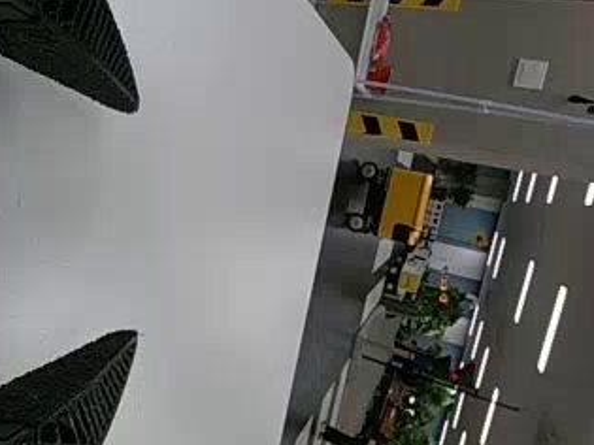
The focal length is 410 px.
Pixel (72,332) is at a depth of 0.22 meters.
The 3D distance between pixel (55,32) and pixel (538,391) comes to 7.04 meters.
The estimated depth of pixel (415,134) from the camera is 2.03 meters.
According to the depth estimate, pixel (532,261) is 7.81 meters from the camera.
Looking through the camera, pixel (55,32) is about 0.11 meters away.
